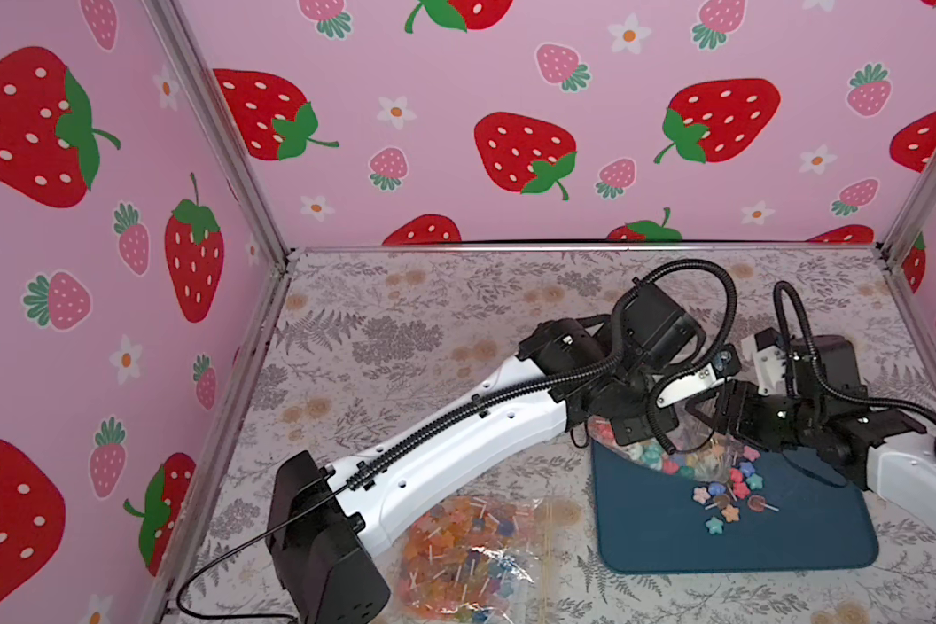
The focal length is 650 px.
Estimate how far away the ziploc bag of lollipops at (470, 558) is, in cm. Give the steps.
True size ≈ 15.4 cm
Edge pixels: (460, 618), (481, 497)
Size in pixels = √((481 - 460)² + (618 - 497)²) = 123 px
Depth = focal length · true size / size in pixels = 650 · 15.4 / 123 = 81.4 cm
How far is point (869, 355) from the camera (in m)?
1.093
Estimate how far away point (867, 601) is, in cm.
83.9
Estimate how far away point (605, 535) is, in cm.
88.8
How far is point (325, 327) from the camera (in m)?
1.131
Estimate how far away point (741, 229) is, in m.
1.268
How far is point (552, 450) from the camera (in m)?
0.975
